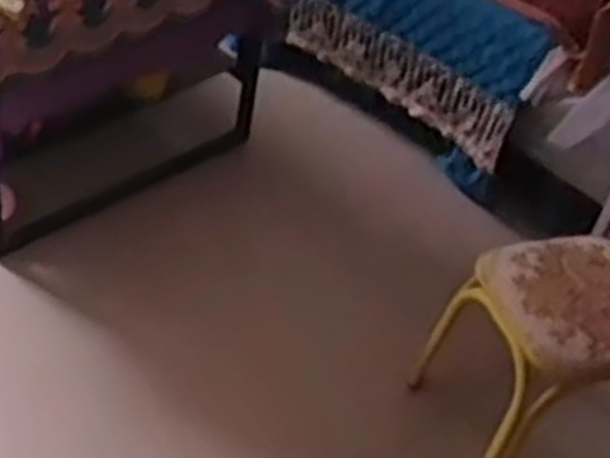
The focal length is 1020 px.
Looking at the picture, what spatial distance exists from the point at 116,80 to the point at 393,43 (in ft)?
2.09

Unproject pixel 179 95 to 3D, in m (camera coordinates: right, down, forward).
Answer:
(-0.266, -0.278, 2.164)

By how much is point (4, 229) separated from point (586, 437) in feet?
3.69

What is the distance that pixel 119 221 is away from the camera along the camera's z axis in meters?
2.10

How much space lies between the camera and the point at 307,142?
7.891ft

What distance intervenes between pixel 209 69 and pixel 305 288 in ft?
1.80

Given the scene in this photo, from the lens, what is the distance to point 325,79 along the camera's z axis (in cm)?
248.4

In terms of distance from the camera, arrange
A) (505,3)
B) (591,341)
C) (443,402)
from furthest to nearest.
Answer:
(505,3), (443,402), (591,341)

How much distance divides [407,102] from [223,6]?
0.48 meters

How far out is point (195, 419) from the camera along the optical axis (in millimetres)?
1968

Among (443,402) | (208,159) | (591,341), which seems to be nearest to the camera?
(591,341)

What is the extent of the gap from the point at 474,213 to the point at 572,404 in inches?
25.48

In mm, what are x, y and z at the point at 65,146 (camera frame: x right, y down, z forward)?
(-477, -165, 2013)

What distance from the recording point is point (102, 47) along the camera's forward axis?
1.83 m

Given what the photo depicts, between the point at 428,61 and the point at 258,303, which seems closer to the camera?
the point at 258,303

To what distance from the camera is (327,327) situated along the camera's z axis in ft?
6.46

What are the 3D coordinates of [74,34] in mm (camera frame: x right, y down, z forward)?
(-398, -333, 1761)

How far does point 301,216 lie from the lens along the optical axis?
2329 millimetres

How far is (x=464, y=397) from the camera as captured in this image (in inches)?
73.14

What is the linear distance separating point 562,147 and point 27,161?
3.432ft

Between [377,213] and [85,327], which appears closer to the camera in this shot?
[85,327]

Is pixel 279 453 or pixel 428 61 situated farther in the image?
pixel 428 61

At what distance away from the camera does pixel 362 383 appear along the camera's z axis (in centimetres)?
193.8
